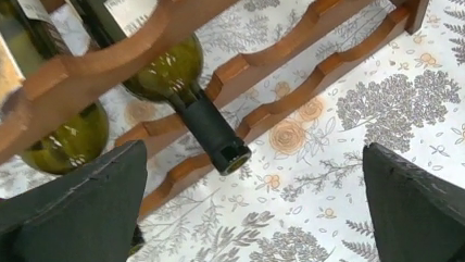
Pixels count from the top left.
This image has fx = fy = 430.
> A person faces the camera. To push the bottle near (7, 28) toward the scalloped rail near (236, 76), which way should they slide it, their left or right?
left
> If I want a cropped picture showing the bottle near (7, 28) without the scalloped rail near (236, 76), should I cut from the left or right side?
right
